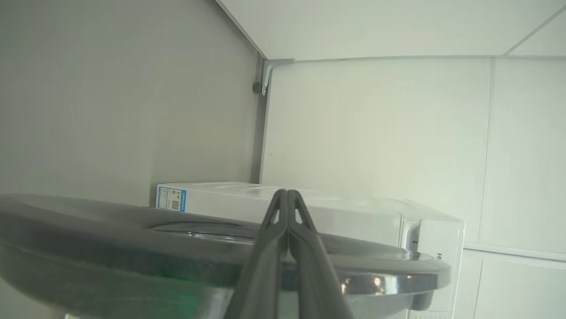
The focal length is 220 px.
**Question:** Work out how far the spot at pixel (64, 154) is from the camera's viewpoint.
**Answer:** 42.0 centimeters

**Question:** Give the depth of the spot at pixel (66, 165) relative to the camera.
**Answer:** 42.3 centimeters

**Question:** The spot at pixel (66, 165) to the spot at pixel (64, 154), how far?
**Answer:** 2.1 centimeters

